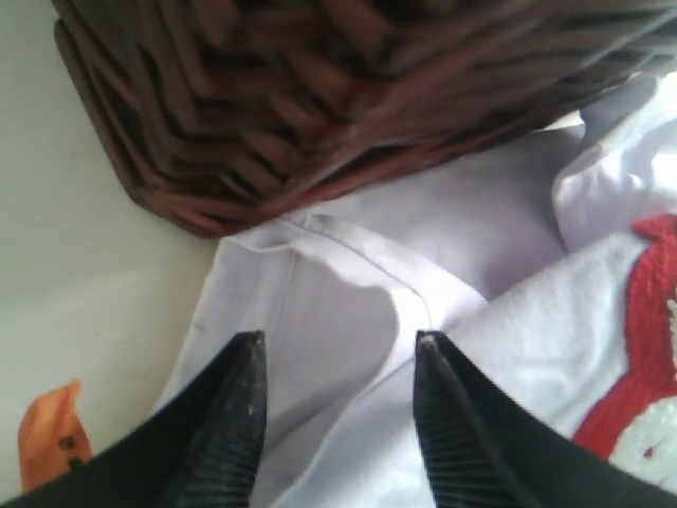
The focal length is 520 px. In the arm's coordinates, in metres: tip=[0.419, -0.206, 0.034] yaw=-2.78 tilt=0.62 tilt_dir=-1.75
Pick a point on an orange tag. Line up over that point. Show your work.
Orange tag: at (53, 438)
Going straight down, the gripper lands at: (297, 357)
Gap right in the picture ≈ -0.059 m
Gap up in the picture ≈ -0.012 m
Picture right, in the arm's axes = (cos(yaw), sin(yaw)) = (cos(-2.78), sin(-2.78)) = (-0.935, -0.354)
Picture up, in the arm's axes = (-sin(yaw), cos(yaw)) = (0.354, -0.935)
Move = gap right × picture right + gap up × picture up = -0.059 × (-0.935, -0.354) + (-0.012) × (0.354, -0.935) = (0.051, 0.032) m
Target = tip + move = (0.419, -0.206) + (0.051, 0.032) = (0.470, -0.174) m
Distance to move = √(0.051² + 0.032²) = 0.060 m
Lined up to begin with (within 0.02 m)? 0.060 ≥ 0.02, so no
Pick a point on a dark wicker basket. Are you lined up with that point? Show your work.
Dark wicker basket: at (240, 111)
Going straight down, the gripper lands at: (297, 357)
Gap right in the picture ≈ -0.031 m
Gap up in the picture ≈ 0.044 m
Picture right, in the arm's axes = (cos(yaw), sin(yaw)) = (cos(-2.78), sin(-2.78)) = (-0.935, -0.354)
Picture up, in the arm's axes = (-sin(yaw), cos(yaw)) = (0.354, -0.935)
Move = gap right × picture right + gap up × picture up = -0.031 × (-0.935, -0.354) + 0.044 × (0.354, -0.935) = (0.045, -0.030) m
Target = tip + move = (0.419, -0.206) + (0.045, -0.030) = (0.464, -0.236) m
Distance to move = √(0.045² + (-0.030)²) = 0.054 m
Lined up (within 0.02 m)? 0.054 ≥ 0.02, so no
